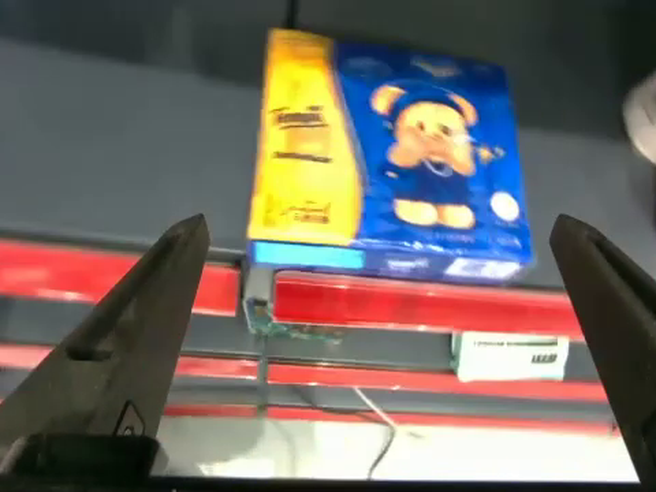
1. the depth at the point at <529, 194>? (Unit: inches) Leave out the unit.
12.2
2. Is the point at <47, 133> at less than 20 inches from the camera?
yep
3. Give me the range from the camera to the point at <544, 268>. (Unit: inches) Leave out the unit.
11.5
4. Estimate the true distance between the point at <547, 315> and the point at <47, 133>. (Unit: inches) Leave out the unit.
13.3
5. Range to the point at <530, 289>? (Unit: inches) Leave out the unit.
11.3
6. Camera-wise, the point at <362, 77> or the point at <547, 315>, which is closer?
point at <362, 77>
